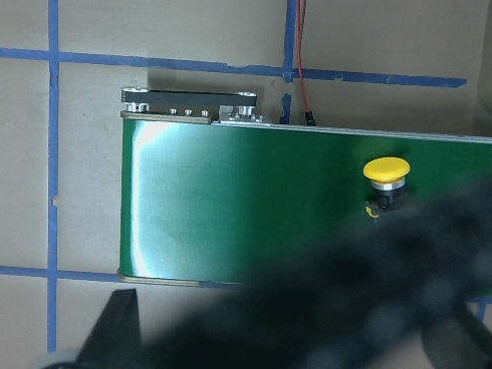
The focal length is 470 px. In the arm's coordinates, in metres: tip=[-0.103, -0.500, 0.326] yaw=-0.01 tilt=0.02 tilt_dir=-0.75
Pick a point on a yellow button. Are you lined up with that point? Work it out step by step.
Yellow button: at (388, 168)
Where the gripper would land: (251, 157)
Offset right in the picture ~ 0.120 m
Offset up in the picture ~ -0.011 m
Picture right, in the arm's axes = (cos(yaw), sin(yaw)) = (cos(-0.01), sin(-0.01)) = (1.000, -0.010)
Picture up, in the arm's axes = (-sin(yaw), cos(yaw)) = (0.010, 1.000)
Move = offset right * picture right + offset up * picture up = 0.120 * (1.000, -0.010) + (-0.011) * (0.010, 1.000) = (0.120, -0.012) m
New position = tip + move = (-0.103, -0.500) + (0.120, -0.012) = (0.017, -0.512) m
Length of the move = sqrt(0.120**2 + (-0.012)**2) = 0.121 m
Lined up (within 0.02 m)? 0.121 >= 0.02, so no
